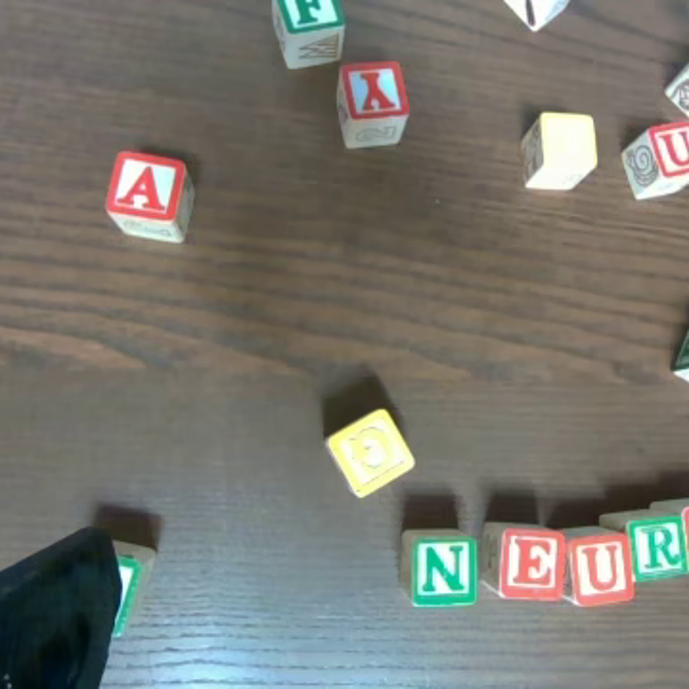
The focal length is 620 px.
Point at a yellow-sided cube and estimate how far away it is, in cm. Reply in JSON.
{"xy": [368, 450], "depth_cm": 27.8}
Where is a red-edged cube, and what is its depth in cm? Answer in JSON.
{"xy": [152, 194], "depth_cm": 27.7}
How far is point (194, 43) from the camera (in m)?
0.324
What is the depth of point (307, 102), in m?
0.331
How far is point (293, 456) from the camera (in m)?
0.301
